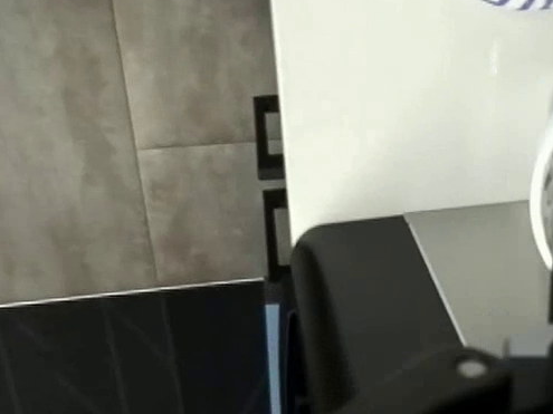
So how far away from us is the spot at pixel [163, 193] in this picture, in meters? about 1.53 metres
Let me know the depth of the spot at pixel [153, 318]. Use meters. about 1.64 metres
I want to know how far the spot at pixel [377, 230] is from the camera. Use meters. about 0.57 metres
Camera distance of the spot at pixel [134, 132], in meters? about 1.48 metres
